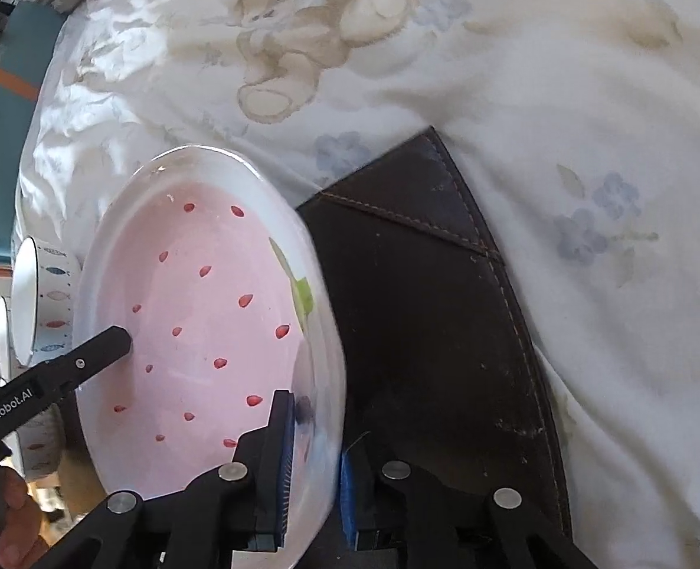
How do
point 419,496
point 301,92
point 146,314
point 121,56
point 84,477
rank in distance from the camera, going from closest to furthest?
point 419,496 < point 301,92 < point 146,314 < point 84,477 < point 121,56

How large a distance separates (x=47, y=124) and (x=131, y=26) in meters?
0.250

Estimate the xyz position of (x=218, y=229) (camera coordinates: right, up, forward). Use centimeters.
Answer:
(-5.7, 2.5, 15.0)

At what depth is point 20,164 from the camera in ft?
1.261

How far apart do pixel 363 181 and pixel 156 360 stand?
0.137m

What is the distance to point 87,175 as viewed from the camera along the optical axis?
0.262 meters

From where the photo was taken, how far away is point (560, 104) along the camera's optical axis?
3.42 inches

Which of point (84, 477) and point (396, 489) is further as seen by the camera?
point (84, 477)

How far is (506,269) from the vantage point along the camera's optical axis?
0.101m

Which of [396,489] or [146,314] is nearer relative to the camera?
[396,489]

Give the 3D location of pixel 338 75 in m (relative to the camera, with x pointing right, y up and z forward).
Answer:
(-0.003, 0.087, 0.134)

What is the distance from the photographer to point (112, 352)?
0.167 metres

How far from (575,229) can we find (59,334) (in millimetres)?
322

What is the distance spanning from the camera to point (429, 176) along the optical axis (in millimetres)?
114

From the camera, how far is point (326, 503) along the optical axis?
0.288 feet

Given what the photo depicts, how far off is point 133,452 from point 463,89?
22.7cm

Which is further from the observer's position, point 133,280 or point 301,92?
point 133,280

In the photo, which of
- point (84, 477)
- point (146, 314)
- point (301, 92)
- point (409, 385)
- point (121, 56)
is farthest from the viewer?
point (121, 56)

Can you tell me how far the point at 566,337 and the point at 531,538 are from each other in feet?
0.181

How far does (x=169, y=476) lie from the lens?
0.146 m

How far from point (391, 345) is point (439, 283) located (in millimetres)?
25

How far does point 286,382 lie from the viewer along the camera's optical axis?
0.426ft

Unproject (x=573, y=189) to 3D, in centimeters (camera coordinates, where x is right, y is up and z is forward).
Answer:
(6.5, 2.8, 8.7)
